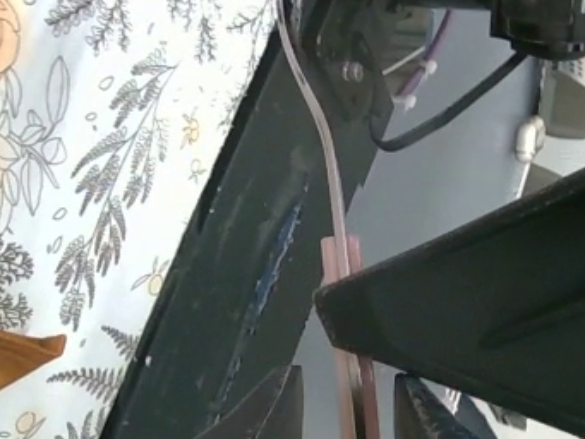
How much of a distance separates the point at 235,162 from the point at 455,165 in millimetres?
332

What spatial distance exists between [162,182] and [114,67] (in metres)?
0.048

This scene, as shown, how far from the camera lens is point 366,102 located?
16.39 inches

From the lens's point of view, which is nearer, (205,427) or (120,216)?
(120,216)

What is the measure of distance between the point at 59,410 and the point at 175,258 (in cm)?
7.8

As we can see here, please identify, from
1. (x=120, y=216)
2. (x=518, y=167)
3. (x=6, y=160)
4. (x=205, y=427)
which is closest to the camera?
(x=6, y=160)

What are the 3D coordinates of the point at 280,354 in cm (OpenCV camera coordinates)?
(-0.7, 7.6, 37.6)

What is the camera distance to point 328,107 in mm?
378

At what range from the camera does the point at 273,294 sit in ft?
1.181

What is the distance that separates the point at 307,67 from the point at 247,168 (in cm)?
6.9

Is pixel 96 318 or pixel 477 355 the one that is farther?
pixel 96 318

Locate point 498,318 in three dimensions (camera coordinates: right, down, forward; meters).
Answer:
(0.041, 0.020, 0.131)

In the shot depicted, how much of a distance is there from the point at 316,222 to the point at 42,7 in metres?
0.203

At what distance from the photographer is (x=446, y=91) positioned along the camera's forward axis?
1.782 ft

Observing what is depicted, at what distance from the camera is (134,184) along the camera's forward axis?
260mm

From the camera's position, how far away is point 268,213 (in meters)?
0.344

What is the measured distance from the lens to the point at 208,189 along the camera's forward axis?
300 mm

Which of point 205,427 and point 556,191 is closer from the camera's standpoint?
point 556,191

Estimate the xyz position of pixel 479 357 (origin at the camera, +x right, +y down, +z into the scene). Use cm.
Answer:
(3.8, 2.8, 13.1)

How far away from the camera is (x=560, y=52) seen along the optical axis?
34.5 cm

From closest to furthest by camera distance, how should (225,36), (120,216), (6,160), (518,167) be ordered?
(6,160) → (120,216) → (225,36) → (518,167)

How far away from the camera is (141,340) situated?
0.907 feet

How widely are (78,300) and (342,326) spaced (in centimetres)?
13.4
